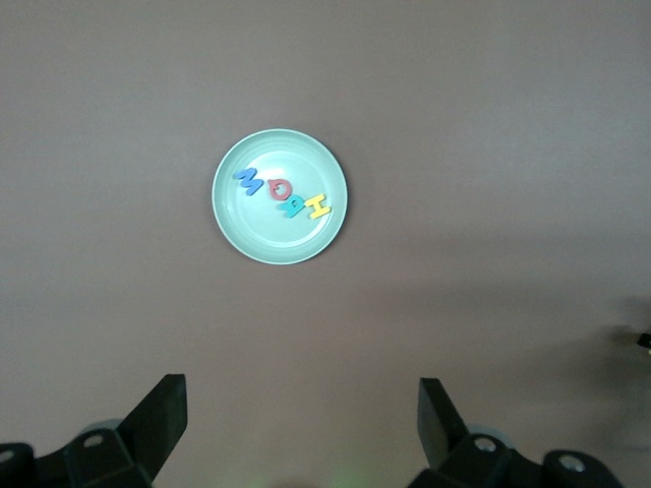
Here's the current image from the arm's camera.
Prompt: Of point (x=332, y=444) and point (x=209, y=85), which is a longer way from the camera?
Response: Point (x=332, y=444)

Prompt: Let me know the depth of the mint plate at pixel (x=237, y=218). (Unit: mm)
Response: 603 mm

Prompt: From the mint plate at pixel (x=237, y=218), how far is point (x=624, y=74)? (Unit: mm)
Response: 615 mm

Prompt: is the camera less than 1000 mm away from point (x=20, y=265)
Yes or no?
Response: Yes

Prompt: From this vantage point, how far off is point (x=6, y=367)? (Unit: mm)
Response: 646 mm

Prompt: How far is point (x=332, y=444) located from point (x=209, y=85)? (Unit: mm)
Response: 612 mm

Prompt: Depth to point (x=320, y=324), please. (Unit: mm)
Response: 638 mm

